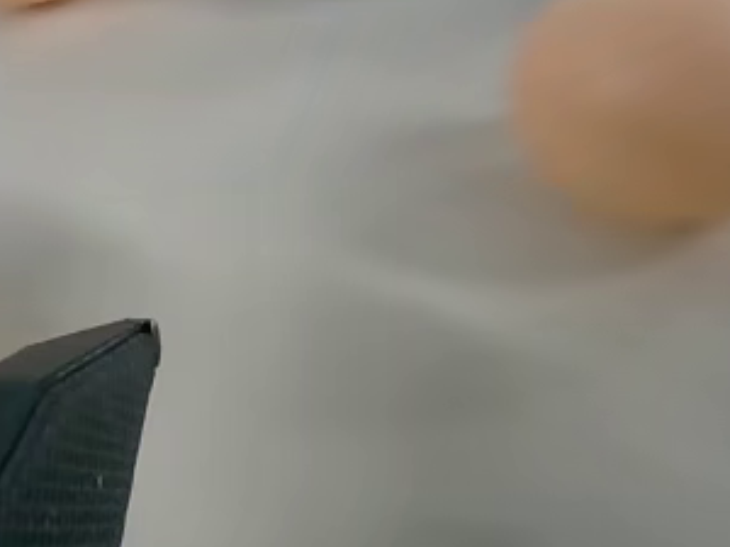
How much further away from here is the surface at (339, 273) than the surface at (52, 543)? (Unit: centimetres) Digits only.
Answer:
8.0
What's the depth to the surface at (677, 108)? (Unit: centimetres) Digits only.
Answer:
13.9
What's the camera depth reading for the surface at (312, 283)? (Unit: centimetres) Digits only.
Answer:
15.3
